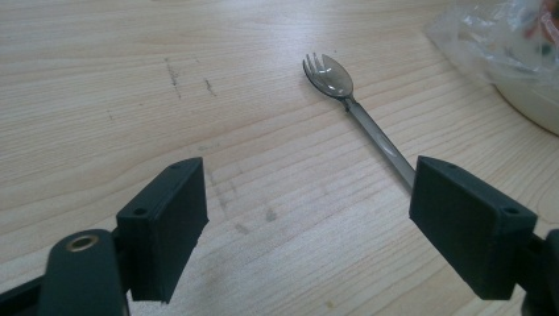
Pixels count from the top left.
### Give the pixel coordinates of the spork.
(359,115)

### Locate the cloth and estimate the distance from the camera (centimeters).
The camera can't see the cloth from here.

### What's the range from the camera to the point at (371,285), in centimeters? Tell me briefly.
About 13.8 cm.

